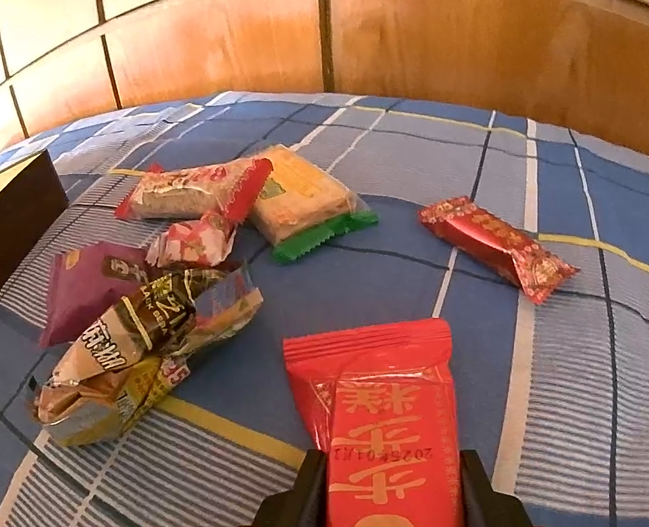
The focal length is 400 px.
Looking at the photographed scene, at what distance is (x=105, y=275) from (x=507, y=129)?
33.0 centimetres

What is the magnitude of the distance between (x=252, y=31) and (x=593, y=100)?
0.397 meters

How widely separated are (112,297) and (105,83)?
0.605 meters

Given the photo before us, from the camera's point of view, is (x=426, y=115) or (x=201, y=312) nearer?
(x=201, y=312)

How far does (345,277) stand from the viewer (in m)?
0.185

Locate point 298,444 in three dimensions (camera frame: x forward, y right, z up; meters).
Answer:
(0.122, -0.010, -0.058)

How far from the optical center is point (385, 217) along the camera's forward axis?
0.222 metres

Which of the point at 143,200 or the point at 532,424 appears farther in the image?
the point at 143,200

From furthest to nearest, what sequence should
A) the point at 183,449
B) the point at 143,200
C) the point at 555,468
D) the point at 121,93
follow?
the point at 121,93
the point at 143,200
the point at 183,449
the point at 555,468

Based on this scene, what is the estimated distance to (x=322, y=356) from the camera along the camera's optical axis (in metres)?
0.128

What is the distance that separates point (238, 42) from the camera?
1.505 ft

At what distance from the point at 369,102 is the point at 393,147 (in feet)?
0.374

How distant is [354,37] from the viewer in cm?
40.9

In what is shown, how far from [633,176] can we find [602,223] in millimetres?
116

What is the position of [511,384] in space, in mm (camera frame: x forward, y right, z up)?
(131, 68, -43)

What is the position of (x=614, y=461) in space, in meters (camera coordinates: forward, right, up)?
(0.099, 0.100, -0.064)

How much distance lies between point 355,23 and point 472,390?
1.376 feet

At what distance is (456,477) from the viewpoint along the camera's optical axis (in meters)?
0.088

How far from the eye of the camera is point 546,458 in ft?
0.348

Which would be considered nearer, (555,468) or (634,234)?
(555,468)

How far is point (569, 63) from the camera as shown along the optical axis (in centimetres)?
32.6

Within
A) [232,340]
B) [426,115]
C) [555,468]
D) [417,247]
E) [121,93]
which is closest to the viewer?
[555,468]

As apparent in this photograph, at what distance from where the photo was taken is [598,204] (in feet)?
0.741
